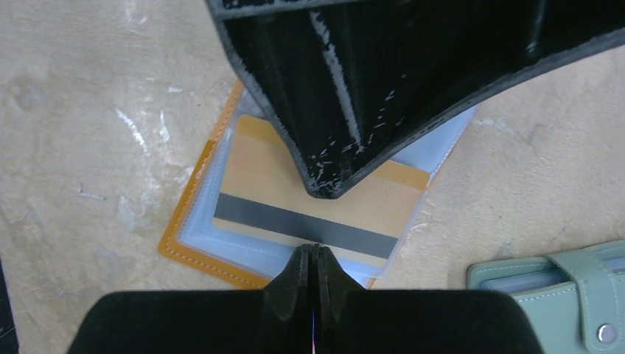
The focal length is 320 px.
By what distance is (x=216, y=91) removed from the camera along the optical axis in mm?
139

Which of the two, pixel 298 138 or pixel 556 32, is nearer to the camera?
pixel 556 32

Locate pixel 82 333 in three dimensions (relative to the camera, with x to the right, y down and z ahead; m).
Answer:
(-0.023, 0.015, 0.031)

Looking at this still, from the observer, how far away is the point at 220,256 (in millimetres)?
149

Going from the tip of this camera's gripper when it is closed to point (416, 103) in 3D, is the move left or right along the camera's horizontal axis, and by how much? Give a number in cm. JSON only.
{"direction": "right", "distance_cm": 2.8}

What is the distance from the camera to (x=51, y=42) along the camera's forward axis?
126 millimetres

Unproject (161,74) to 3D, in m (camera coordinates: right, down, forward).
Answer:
(-0.066, -0.045, 0.134)

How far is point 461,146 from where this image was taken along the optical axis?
159mm

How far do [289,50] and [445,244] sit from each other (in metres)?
0.136

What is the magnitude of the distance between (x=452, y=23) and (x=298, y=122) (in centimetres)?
4.8

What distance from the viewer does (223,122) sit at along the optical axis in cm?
14.0

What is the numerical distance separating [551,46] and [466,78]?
17 mm

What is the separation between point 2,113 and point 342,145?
141 millimetres

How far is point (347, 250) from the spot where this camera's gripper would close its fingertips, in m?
0.017

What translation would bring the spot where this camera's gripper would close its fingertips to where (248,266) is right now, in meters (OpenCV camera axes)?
(-0.031, 0.005, 0.005)

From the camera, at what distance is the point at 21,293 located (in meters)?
0.146

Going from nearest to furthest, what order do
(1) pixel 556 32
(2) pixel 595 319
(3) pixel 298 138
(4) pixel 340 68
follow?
(1) pixel 556 32
(4) pixel 340 68
(3) pixel 298 138
(2) pixel 595 319

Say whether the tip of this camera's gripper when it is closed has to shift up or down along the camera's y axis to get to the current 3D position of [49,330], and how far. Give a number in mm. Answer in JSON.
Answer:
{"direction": "down", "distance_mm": 36}

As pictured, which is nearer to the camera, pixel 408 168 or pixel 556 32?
pixel 556 32

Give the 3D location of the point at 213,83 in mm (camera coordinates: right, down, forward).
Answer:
(-45, -42, 138)

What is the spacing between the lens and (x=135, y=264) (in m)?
0.150

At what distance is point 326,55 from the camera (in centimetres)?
7.9

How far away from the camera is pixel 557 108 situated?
0.162 metres

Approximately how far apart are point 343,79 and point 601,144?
17.0 centimetres

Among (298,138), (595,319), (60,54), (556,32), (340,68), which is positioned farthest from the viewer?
(595,319)

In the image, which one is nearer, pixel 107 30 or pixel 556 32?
pixel 556 32

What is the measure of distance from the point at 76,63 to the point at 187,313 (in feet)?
0.469
